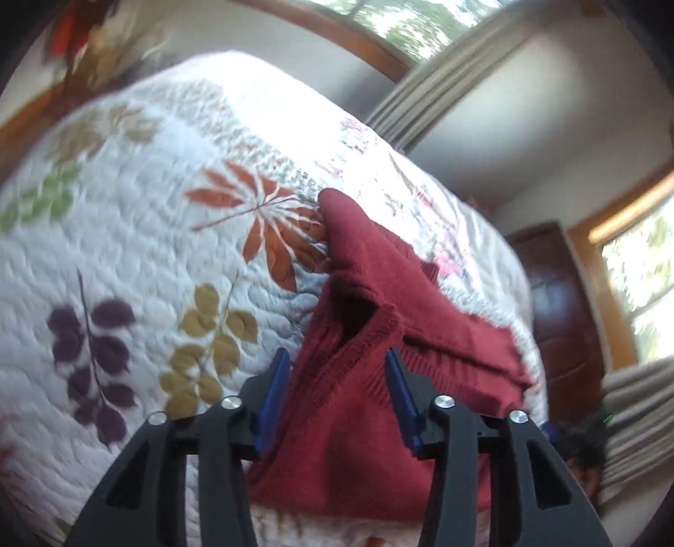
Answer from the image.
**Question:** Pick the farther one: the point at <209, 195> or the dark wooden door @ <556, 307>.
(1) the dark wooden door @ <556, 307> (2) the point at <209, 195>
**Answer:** 1

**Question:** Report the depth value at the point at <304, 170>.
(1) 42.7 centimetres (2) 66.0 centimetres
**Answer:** 1

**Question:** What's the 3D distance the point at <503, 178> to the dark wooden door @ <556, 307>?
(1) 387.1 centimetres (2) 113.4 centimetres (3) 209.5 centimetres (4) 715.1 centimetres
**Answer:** 2

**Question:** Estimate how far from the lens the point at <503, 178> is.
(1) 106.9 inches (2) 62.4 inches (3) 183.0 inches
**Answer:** 2

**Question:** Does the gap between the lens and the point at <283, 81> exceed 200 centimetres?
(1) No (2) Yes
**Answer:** 1

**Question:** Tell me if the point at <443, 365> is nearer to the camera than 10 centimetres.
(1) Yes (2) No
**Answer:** 2

